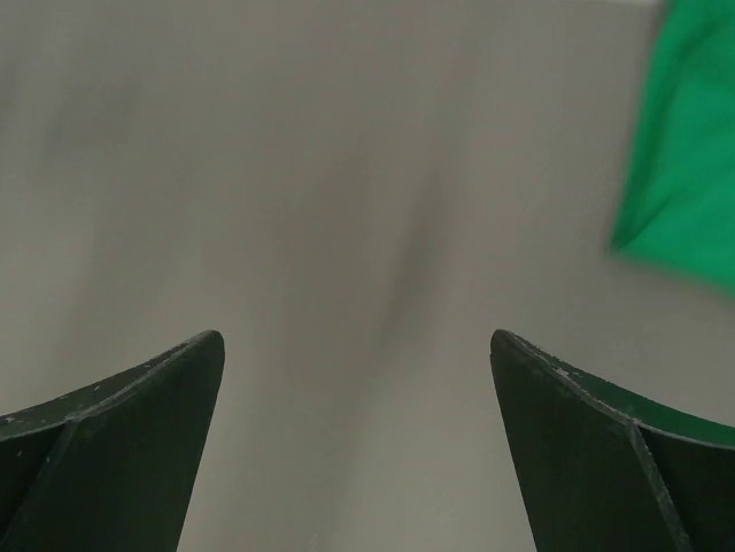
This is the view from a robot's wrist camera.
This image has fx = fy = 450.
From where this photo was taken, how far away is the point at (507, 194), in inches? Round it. 14 inches.
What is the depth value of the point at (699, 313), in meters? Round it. 0.32 meters.
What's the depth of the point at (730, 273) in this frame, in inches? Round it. 13 inches.
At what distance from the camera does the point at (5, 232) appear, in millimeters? 378 millimeters.
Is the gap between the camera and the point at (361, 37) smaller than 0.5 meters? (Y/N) Y.
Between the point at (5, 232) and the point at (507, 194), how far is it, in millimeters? 418 millimeters.
